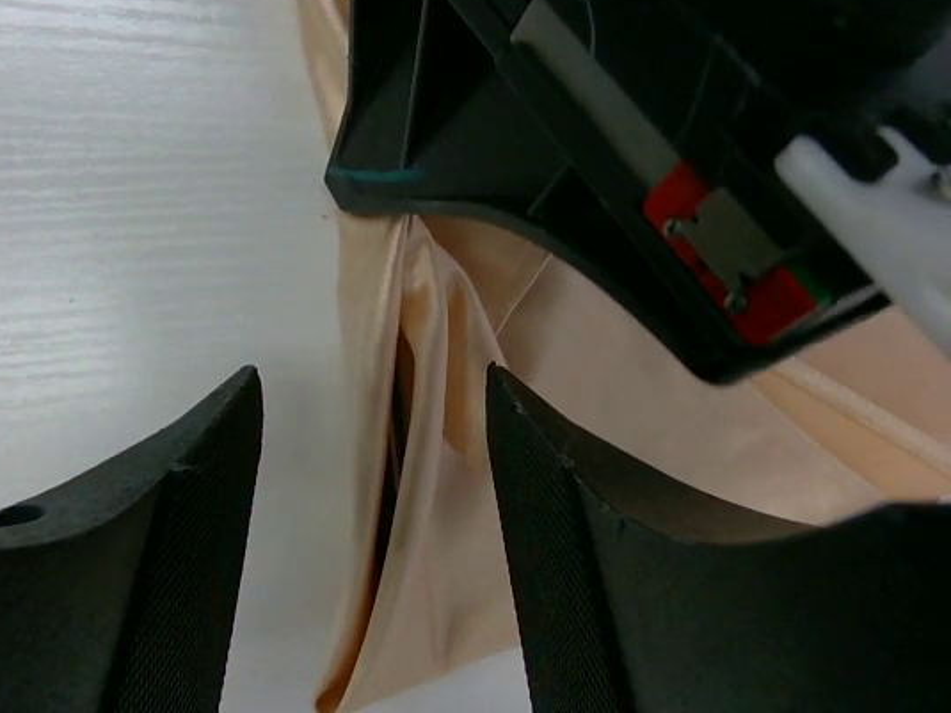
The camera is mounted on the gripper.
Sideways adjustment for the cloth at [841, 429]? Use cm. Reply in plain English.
The sideways correction needed to align the end effector with the cloth at [841, 429] is 16.5 cm right.
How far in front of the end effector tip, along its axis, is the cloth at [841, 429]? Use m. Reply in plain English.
The forward distance from the fingertips along the gripper's axis to the cloth at [841, 429] is 0.037 m.
